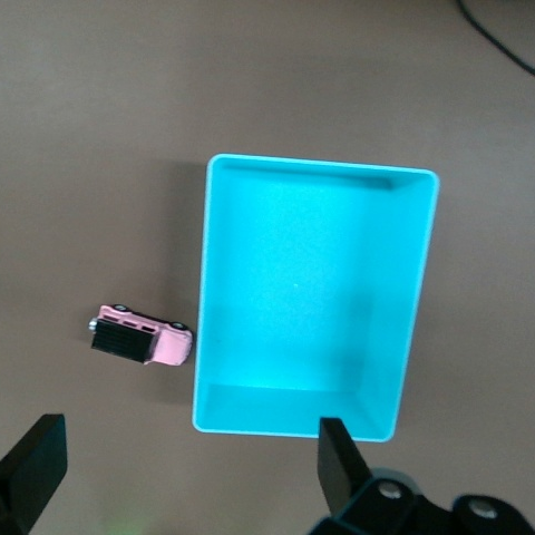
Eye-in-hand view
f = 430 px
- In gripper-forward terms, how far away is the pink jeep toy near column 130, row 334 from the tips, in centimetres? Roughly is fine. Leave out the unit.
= 37
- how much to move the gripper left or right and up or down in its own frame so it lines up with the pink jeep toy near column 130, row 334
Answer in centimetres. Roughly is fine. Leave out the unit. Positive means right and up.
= (-10, -7)
